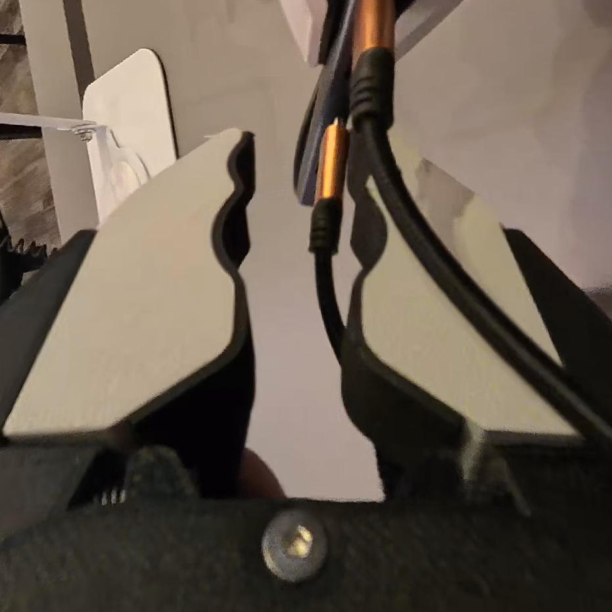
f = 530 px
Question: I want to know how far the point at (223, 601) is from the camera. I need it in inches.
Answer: It's about 2.1 inches away.

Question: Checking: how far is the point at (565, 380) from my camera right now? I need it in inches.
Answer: Estimated at 2.8 inches.

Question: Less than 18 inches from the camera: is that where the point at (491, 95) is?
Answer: yes

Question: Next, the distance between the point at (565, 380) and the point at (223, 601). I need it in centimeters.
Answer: Looks like 4.6 centimeters.

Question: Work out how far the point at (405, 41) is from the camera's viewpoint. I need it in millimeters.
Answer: That's 110 millimeters.

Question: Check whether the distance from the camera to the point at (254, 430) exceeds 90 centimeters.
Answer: no

